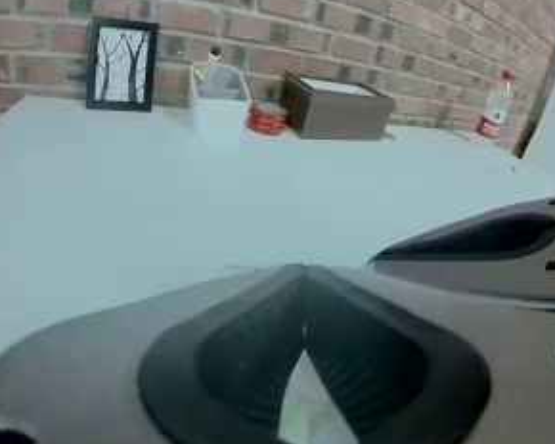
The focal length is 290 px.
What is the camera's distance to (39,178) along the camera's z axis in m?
0.272

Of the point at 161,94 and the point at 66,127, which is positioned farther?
the point at 161,94

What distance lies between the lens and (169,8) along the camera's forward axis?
37.7cm

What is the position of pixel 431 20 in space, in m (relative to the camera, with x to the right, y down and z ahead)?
(0.388, -0.478, 0.533)

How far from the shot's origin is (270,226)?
1.019 feet

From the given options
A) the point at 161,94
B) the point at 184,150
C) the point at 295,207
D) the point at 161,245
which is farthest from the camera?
the point at 161,94

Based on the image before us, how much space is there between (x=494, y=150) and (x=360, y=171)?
578 mm

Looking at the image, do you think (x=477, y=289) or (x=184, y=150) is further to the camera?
(x=184, y=150)

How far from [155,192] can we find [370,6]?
556mm

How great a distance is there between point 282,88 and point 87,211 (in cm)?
42.6

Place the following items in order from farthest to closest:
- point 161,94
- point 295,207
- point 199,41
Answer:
point 161,94
point 199,41
point 295,207

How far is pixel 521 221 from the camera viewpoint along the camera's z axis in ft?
0.367

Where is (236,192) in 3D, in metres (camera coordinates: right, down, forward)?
(-0.048, -0.034, 0.342)

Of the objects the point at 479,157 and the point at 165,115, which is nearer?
the point at 165,115

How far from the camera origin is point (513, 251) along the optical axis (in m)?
0.093

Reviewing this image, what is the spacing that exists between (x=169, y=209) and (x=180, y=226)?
0.028 meters

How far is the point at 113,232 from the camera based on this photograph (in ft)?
0.841

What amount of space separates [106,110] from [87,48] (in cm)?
11.2

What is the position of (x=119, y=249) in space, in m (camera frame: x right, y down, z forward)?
(-0.135, 0.030, 0.245)

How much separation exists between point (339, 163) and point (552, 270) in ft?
1.292

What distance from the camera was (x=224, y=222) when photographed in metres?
0.300

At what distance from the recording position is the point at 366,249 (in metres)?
0.310

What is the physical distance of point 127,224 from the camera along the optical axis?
26.7 centimetres
